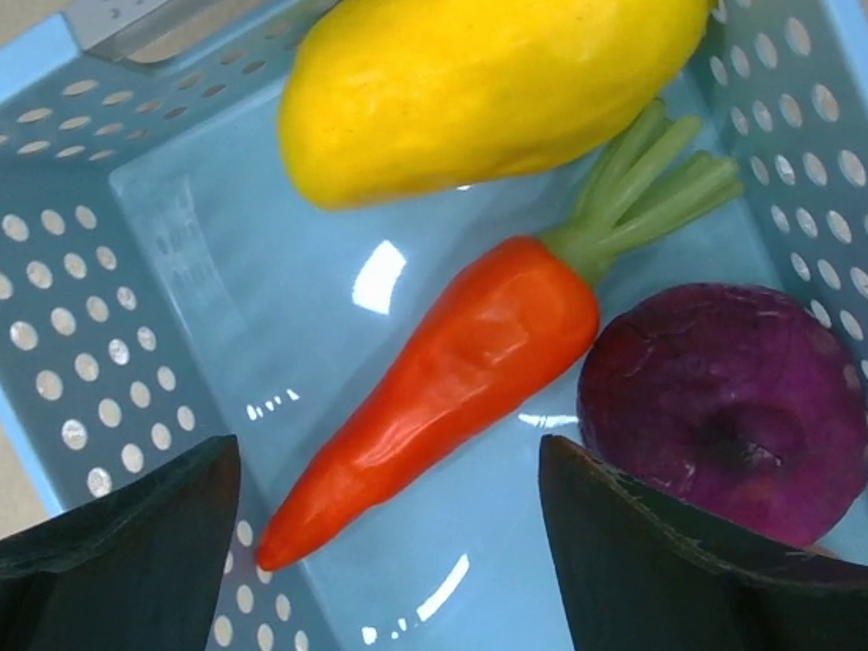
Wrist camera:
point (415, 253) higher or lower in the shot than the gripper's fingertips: Higher
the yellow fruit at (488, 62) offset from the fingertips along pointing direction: 3 inches
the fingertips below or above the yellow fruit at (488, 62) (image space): Below
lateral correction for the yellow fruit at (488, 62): Right
